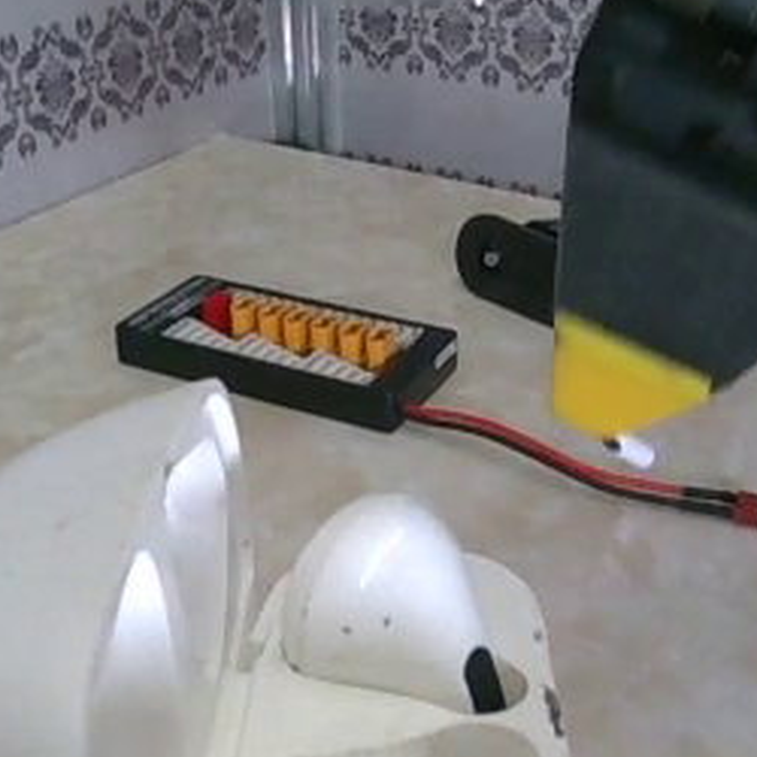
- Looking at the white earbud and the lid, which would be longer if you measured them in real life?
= lid
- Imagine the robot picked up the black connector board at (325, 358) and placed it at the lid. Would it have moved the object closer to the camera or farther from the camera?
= closer
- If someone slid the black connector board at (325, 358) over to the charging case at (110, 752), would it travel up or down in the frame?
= down
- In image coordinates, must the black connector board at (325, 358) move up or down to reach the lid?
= down
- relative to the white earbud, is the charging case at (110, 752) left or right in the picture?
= left
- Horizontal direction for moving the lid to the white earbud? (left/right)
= right
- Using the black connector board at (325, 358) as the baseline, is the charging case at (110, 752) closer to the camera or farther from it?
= closer
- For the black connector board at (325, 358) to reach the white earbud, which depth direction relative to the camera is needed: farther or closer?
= closer
